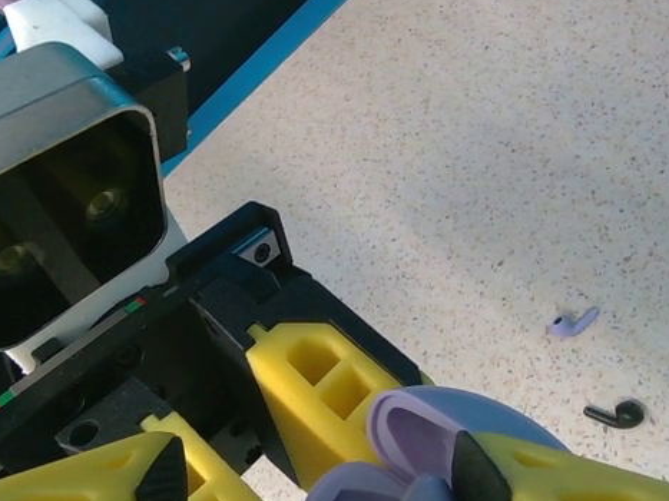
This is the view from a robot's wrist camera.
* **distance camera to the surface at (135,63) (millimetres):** 107
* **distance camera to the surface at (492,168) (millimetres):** 479
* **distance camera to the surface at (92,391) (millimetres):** 123
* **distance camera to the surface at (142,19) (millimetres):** 638
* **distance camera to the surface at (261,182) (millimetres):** 600
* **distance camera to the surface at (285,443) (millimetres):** 138
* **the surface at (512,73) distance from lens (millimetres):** 517
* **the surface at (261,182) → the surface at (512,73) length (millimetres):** 269
